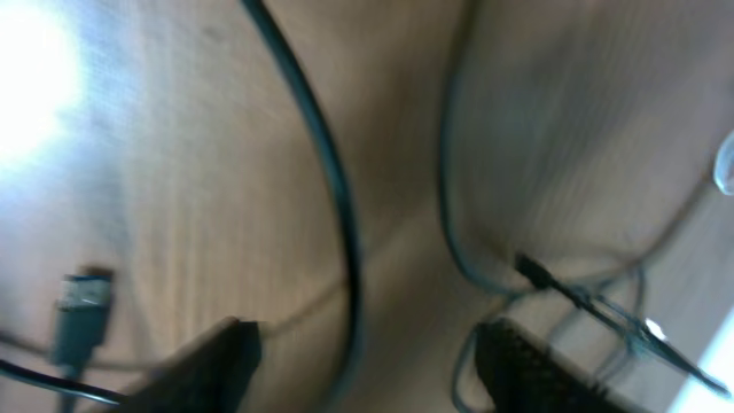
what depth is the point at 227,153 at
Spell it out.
Fourteen centimetres.

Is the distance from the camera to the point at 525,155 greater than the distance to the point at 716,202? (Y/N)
N.

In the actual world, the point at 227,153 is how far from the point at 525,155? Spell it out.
Fifteen centimetres.

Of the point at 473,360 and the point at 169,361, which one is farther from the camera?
The point at 473,360.

